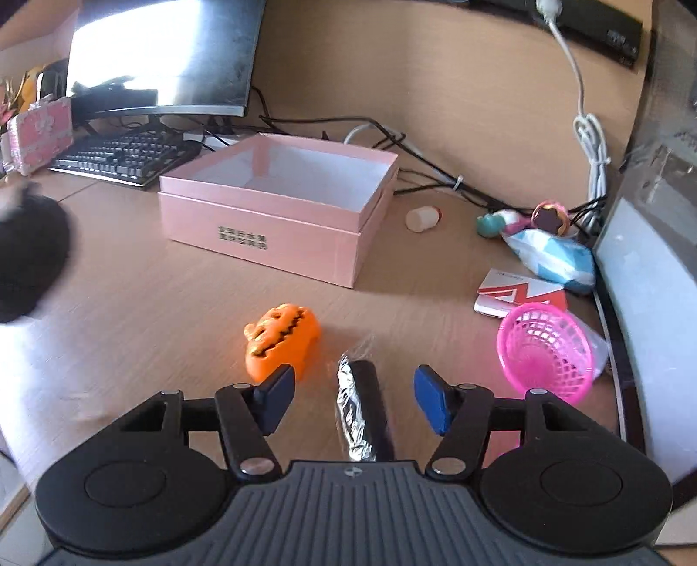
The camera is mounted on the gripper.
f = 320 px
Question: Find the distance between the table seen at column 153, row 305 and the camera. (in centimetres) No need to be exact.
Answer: The table seen at column 153, row 305 sits about 22 cm away.

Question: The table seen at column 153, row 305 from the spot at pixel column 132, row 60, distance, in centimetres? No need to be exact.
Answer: Looks like 59 cm.

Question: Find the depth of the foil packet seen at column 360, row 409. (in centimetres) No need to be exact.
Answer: It's 15 cm away.

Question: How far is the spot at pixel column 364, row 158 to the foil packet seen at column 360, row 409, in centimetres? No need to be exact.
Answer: Somewhere around 32 cm.

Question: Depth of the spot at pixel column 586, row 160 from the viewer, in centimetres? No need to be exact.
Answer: The depth is 34 cm.

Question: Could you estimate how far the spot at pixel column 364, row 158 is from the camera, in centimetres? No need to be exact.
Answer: 38 cm.

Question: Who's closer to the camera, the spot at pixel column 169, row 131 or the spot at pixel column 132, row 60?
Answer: Closer: the spot at pixel column 132, row 60

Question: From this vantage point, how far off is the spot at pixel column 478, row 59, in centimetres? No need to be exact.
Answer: Close to 34 cm.

